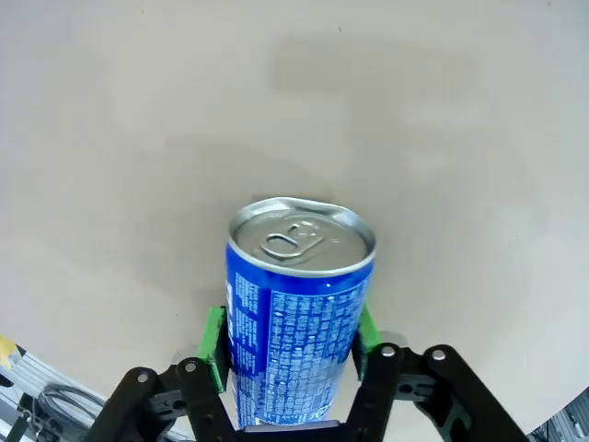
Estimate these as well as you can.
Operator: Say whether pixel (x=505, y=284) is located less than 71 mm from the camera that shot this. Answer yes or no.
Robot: No
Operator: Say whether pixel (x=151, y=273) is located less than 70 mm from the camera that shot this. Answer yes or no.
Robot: No
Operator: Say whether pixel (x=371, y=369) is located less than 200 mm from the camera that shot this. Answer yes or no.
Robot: Yes
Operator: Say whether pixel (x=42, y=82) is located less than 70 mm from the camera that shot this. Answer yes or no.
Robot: No
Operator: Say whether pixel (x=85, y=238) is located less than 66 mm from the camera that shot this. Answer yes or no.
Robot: No
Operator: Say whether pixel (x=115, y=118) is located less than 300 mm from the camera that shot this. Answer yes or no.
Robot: Yes
